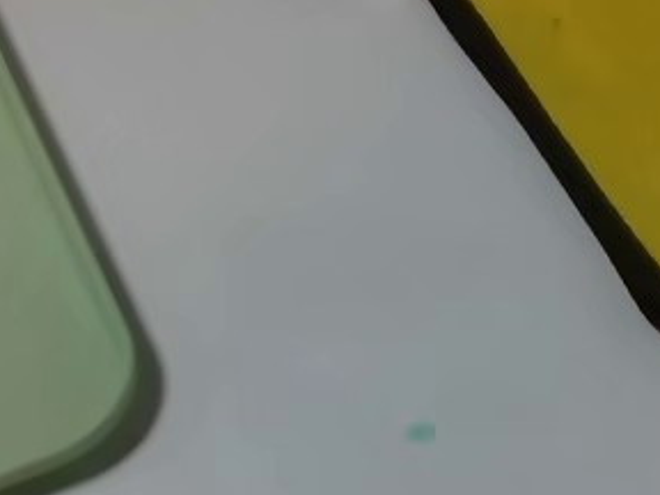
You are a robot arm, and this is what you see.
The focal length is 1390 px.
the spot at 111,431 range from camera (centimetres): 40
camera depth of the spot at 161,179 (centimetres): 45
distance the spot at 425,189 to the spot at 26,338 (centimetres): 13
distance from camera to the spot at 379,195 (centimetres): 44
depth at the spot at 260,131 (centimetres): 46
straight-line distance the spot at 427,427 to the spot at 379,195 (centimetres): 9
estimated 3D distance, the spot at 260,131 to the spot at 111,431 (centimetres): 12
